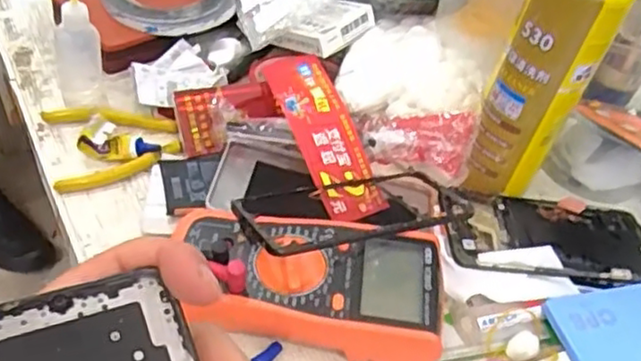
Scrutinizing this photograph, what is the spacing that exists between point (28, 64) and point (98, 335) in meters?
0.466

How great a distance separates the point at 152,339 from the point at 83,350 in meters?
0.022

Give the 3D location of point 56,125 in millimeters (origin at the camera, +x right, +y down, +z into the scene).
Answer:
(-217, -45, 562)

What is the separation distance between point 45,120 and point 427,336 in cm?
35.7

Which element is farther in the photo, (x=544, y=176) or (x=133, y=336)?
(x=544, y=176)

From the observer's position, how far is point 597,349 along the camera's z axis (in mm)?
457

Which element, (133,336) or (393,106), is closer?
(133,336)

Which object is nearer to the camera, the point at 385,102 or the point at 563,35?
the point at 563,35

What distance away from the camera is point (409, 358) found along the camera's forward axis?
43.6cm

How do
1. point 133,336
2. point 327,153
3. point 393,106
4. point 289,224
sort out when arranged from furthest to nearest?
point 393,106 > point 327,153 > point 289,224 > point 133,336

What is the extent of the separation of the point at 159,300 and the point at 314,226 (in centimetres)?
24.3

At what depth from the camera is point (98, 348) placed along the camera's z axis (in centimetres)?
22.0

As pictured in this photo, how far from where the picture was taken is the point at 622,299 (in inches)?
19.54

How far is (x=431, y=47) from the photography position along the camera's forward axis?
24.12 inches

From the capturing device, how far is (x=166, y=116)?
581 mm

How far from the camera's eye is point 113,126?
54.9 centimetres

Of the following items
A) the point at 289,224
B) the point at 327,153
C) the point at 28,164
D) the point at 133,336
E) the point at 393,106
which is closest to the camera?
the point at 133,336

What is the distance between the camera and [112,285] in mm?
229

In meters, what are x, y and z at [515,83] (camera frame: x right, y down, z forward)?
(0.141, -0.070, 0.509)

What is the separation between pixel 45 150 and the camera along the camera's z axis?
551mm

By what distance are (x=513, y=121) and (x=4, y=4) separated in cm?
51.6

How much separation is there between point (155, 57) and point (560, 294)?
40.0cm

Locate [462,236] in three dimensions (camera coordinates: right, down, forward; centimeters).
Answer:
(10.4, 4.1, 50.7)
